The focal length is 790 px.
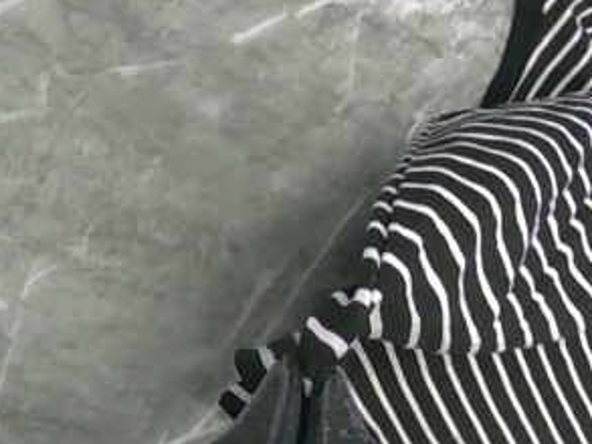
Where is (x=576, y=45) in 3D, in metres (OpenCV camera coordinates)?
(0.129, -0.081, 0.363)

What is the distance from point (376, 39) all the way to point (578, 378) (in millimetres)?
154

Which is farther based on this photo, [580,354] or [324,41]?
[324,41]

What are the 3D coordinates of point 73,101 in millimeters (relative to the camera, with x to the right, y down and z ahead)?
(-72, -39, 267)

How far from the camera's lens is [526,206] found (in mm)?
237

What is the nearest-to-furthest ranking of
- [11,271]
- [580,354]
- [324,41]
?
1. [11,271]
2. [580,354]
3. [324,41]

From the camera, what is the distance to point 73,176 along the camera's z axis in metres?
0.267

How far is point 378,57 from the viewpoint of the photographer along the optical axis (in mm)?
322

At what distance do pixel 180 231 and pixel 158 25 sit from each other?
71mm

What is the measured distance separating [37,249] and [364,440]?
0.185 metres

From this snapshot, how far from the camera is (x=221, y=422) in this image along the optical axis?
0.290 meters

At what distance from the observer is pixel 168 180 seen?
0.282 m

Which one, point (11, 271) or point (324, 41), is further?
point (324, 41)

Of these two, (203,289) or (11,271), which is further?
(203,289)

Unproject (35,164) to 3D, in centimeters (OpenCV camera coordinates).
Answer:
(-8.3, -1.8, 26.1)

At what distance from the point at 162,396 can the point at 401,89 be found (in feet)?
0.507

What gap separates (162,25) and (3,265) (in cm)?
9.7

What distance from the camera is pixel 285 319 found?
0.993ft

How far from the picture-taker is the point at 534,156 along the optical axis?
24.7 cm

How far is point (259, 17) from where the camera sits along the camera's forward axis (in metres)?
0.298

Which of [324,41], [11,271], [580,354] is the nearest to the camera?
[11,271]

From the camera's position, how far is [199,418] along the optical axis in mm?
286

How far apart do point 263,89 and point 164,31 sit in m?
0.041
